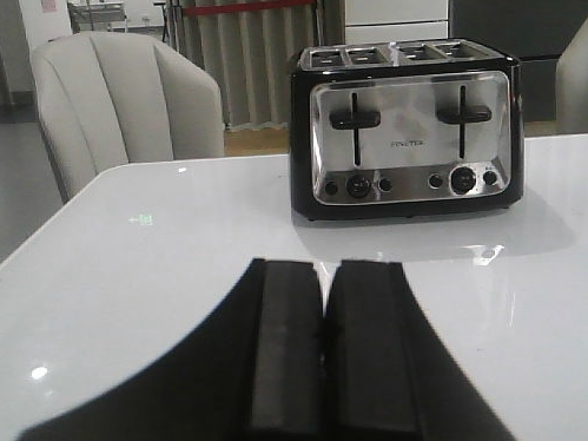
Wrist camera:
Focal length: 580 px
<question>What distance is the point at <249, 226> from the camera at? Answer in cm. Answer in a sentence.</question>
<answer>The distance between the lens and the point at <249, 226> is 67.9 cm.</answer>
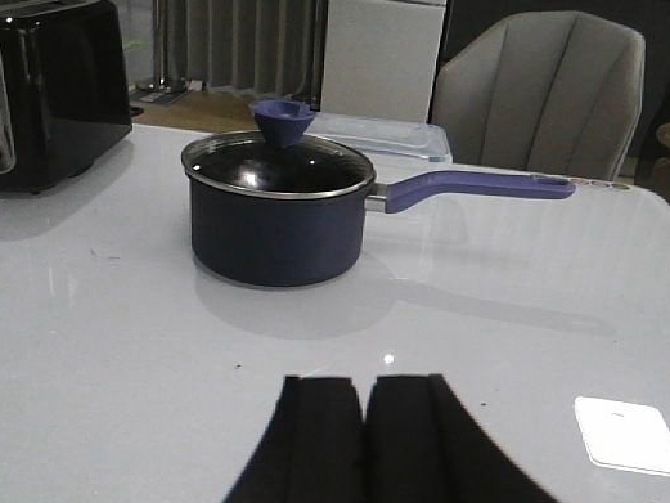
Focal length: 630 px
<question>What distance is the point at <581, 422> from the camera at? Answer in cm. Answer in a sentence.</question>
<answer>The distance between the lens and the point at <581, 422> is 43.1 cm.</answer>
